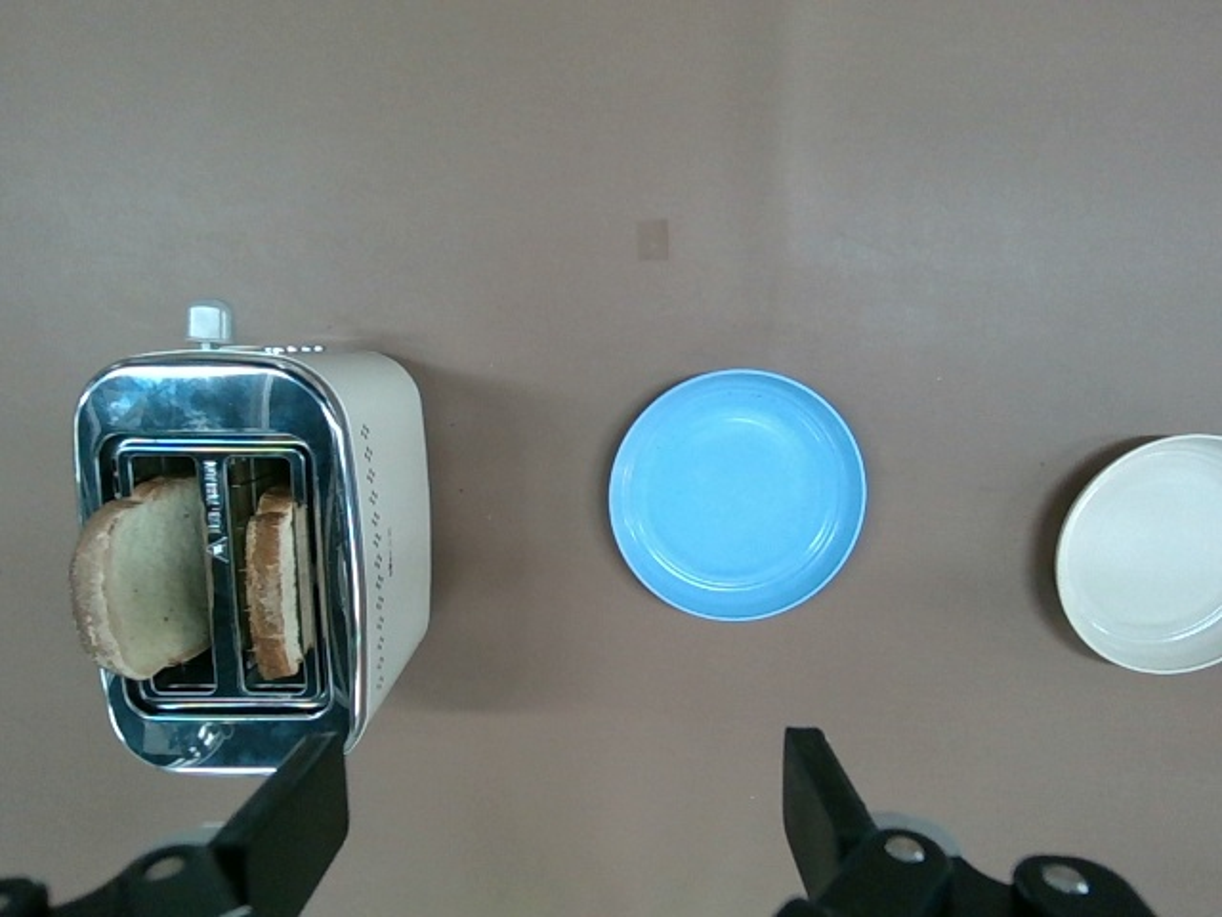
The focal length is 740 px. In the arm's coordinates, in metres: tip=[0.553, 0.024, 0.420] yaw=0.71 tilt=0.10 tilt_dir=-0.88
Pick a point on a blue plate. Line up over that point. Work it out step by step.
Blue plate: pixel (739, 472)
Spot straight below the gripper: (605, 445)
Offset right in the picture ≈ 0.106 m
Offset up in the picture ≈ -0.022 m
Picture right, in the arm's axes = (cos(yaw), sin(yaw)) = (cos(0.71), sin(0.71)) = (0.758, 0.652)
Picture up, in the arm's axes = (-sin(yaw), cos(yaw)) = (-0.652, 0.758)
Move = offset right × picture right + offset up × picture up = 0.106 × (0.758, 0.652) + (-0.022) × (-0.652, 0.758) = (0.095, 0.052) m
New position = tip + move = (0.553, 0.024) + (0.095, 0.052) = (0.648, 0.076) m
Length of the move = √(0.095² + 0.052²) = 0.108 m
Lined up to begin with (within 0.02 m)? 0.108 ≥ 0.02, so no
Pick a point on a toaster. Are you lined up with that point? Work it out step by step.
Toaster: pixel (316, 421)
Spot straight below the gripper: (605, 445)
Offset right in the picture ≈ -0.152 m
Offset up in the picture ≈ 0.045 m
Picture right, in the arm's axes = (cos(yaw), sin(yaw)) = (cos(0.71), sin(0.71)) = (0.758, 0.652)
Picture up, in the arm's axes = (-sin(yaw), cos(yaw)) = (-0.652, 0.758)
Move = offset right × picture right + offset up × picture up = -0.152 × (0.758, 0.652) + 0.045 × (-0.652, 0.758) = (-0.145, -0.065) m
New position = tip + move = (0.553, 0.024) + (-0.145, -0.065) = (0.408, -0.041) m
Length of the move = √((-0.145)² + (-0.065)²) = 0.159 m
Lined up (within 0.02 m)? 0.159 ≥ 0.02, so no
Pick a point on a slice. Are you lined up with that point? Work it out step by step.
Slice: pixel (142, 574)
Spot straight below the gripper: (605, 445)
Offset right in the picture ≈ -0.243 m
Offset up in the picture ≈ -0.033 m
Picture right, in the arm's axes = (cos(yaw), sin(yaw)) = (cos(0.71), sin(0.71)) = (0.758, 0.652)
Picture up, in the arm's axes = (-sin(yaw), cos(yaw)) = (-0.652, 0.758)
Move = offset right × picture right + offset up × picture up = -0.243 × (0.758, 0.652) + (-0.033) × (-0.652, 0.758) = (-0.163, -0.183) m
New position = tip + move = (0.553, 0.024) + (-0.163, -0.183) = (0.390, -0.159) m
Length of the move = √((-0.163)² + (-0.183)²) = 0.245 m
Lined up (within 0.02 m)? 0.245 ≥ 0.02, so no
